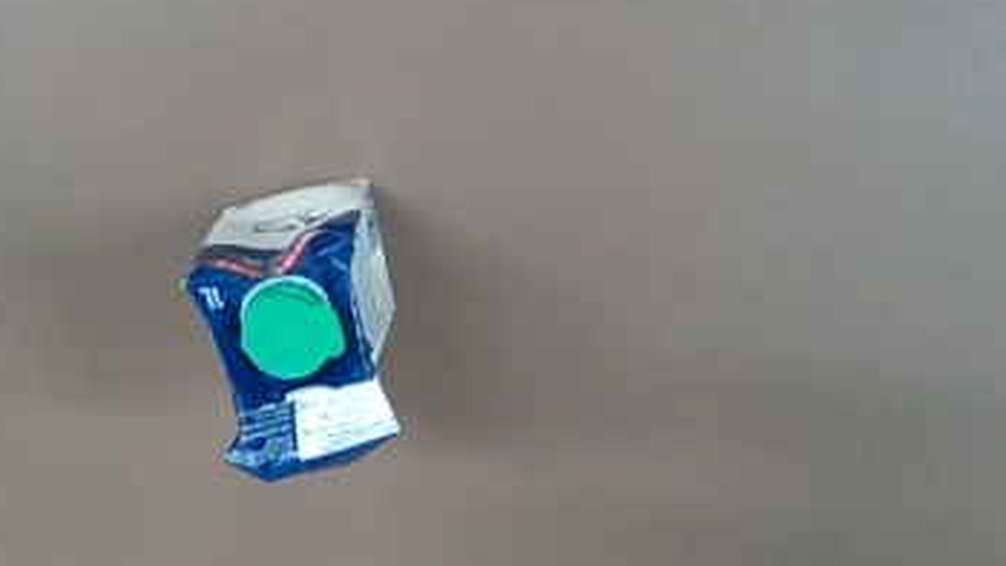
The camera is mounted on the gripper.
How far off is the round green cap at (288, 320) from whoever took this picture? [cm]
36.7 cm
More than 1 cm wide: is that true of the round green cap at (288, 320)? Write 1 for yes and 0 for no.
1
